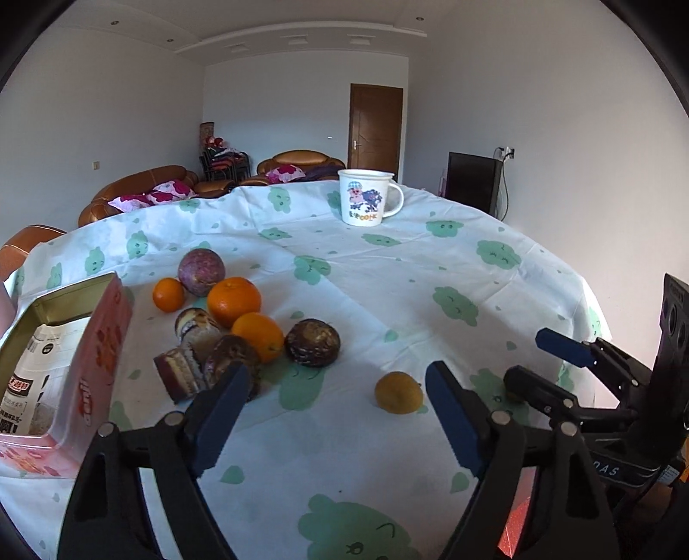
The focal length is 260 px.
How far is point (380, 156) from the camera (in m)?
4.010
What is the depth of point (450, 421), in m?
0.080
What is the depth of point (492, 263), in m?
0.326
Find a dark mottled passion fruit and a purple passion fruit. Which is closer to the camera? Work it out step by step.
Dark mottled passion fruit: at (312, 343), depth ≈ 17.6 cm
Purple passion fruit: at (200, 272), depth ≈ 22.9 cm
Depths: 17.6 < 22.9
Answer: dark mottled passion fruit
